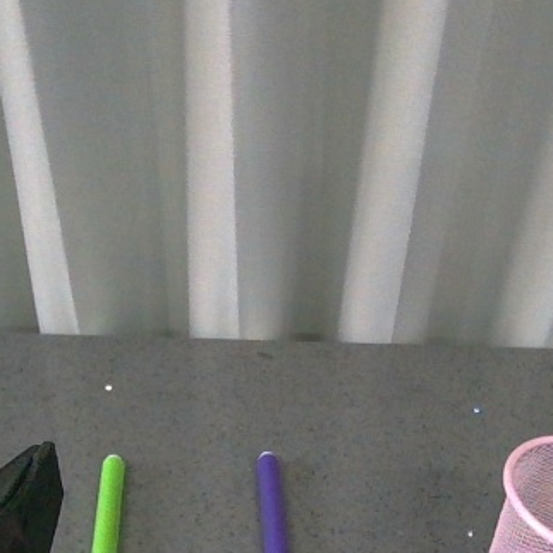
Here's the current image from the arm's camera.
Required end-effector translation to the purple pen at pixel (273, 533) (centimetres)? -> left by 0.5, down by 26.4 and forward by 23.8
